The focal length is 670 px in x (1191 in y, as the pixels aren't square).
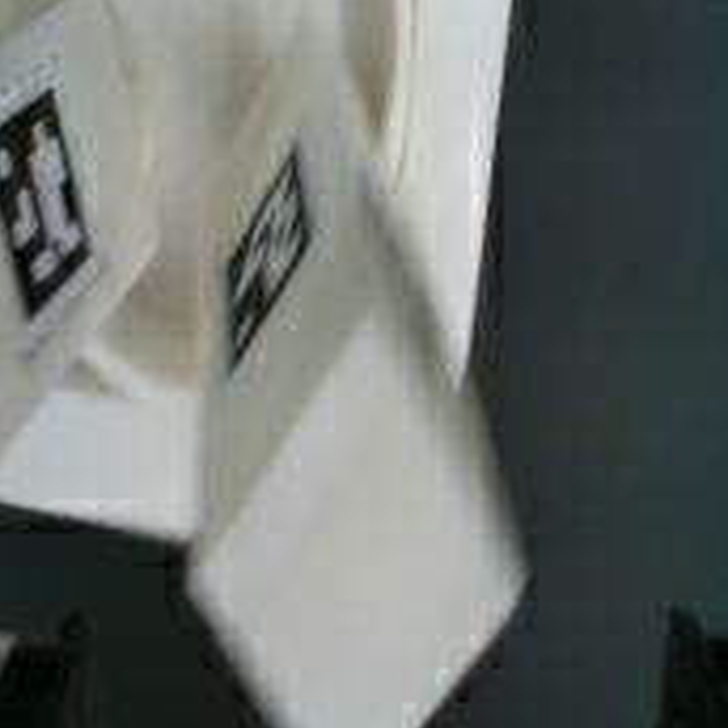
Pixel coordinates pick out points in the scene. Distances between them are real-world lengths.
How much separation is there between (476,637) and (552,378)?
10.8cm

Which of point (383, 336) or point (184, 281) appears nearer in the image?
point (383, 336)

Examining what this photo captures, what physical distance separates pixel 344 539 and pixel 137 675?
5.86 inches

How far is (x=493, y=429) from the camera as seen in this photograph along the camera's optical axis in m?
0.206

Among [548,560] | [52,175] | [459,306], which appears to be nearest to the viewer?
[52,175]

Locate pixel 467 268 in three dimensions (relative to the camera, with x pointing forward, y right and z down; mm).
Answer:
(162, 25, -13)

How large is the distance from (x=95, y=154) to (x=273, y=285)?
0.051 meters

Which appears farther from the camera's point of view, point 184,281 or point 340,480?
point 184,281

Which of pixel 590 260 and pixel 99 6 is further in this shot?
pixel 590 260

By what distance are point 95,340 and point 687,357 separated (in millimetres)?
168

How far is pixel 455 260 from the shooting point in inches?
6.35

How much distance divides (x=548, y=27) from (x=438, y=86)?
4.5cm

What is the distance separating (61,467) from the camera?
17.0 centimetres

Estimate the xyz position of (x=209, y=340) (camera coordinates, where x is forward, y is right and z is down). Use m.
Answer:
(0.128, -0.030, -0.003)

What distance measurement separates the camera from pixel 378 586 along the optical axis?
102mm

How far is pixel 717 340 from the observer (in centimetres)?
20.2

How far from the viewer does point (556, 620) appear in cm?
22.3

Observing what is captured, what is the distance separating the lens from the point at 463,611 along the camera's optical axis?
10.4 centimetres

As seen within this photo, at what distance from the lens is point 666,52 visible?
18.2cm

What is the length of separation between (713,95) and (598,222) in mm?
35

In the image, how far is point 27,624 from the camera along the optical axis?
8.56 inches

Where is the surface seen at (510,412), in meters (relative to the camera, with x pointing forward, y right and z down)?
(0.205, 0.044, 0.008)

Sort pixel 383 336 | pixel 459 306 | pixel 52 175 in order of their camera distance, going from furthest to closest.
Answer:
pixel 459 306 → pixel 52 175 → pixel 383 336
